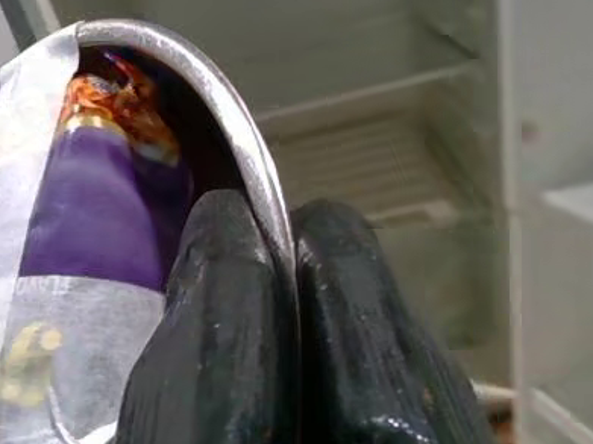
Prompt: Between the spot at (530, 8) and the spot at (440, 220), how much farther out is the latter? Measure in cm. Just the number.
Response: 30.0

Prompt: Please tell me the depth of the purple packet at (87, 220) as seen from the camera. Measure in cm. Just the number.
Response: 11.1

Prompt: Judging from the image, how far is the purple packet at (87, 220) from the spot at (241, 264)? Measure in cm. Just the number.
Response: 5.2

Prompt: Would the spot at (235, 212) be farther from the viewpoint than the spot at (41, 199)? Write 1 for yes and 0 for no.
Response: 0

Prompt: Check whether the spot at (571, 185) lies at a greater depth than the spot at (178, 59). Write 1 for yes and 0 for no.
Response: 1

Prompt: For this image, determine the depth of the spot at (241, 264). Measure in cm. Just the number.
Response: 7.1

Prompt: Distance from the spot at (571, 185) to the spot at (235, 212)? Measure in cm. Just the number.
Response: 42.1

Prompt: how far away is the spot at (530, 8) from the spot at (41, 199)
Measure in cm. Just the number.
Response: 36.3

